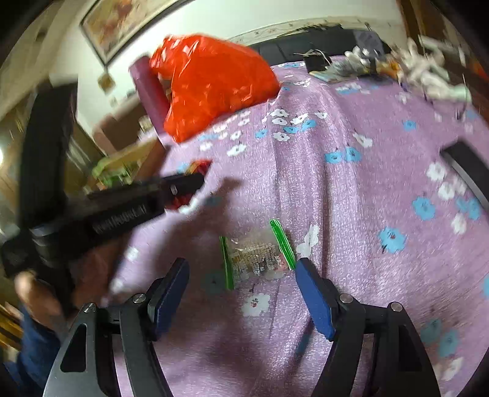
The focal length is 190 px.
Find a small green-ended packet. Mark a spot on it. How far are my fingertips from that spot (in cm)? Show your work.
Where the fingertips would meet: pixel (243, 262), depth ≈ 12.9 cm
Small green-ended packet: pixel (265, 250), depth ≈ 14.2 cm
Ahead = object depth - fingertip depth = 14.2 - 12.9 = 1.3 cm
Right of the fingertips ≈ 1.8 cm
Down from the fingertips ≈ -0.6 cm
Straight-line distance = √(ahead² + right² + down²) = √(1.3² + 1.8² + (-0.6)²) = 2.3 cm
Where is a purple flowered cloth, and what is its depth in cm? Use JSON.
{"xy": [343, 162], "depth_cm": 15.9}
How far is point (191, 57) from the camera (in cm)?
23.7
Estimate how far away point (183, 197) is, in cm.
16.5
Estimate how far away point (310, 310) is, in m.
0.083
